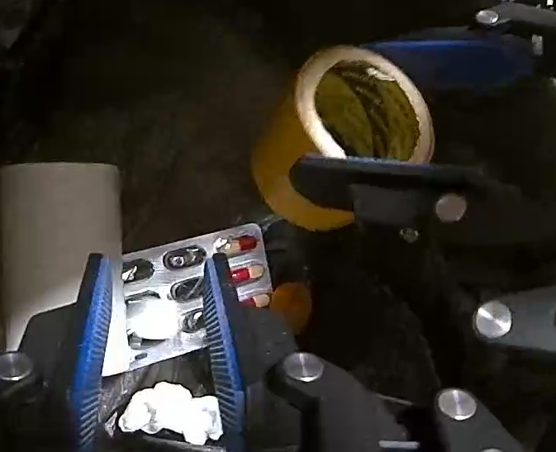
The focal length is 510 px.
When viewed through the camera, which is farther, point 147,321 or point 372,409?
point 147,321

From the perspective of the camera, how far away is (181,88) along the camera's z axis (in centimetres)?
22.9

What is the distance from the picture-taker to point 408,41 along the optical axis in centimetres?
14.7

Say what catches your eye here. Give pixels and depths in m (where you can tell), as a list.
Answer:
- pill blister pack [193, 283]
- cardboard tube [58, 233]: 0.211 m
- small white cap [149, 319]: 0.240 m

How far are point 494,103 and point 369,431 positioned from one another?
0.146 meters

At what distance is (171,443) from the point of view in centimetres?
22.1

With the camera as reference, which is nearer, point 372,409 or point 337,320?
point 372,409

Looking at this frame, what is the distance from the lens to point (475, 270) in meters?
0.101

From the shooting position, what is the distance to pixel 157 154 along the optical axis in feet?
0.799

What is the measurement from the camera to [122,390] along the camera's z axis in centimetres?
23.3

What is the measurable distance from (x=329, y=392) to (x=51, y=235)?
170 mm

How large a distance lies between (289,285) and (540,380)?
0.666 feet

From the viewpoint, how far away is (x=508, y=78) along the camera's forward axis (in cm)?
14.0

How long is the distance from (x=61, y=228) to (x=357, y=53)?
0.147 metres

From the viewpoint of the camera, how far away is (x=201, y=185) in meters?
0.257

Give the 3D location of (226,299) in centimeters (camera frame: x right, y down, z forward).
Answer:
(-1.0, 1.5, 10.5)

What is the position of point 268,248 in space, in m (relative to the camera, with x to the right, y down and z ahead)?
(-0.005, 0.012, 0.282)

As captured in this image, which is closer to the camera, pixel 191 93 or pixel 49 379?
pixel 49 379
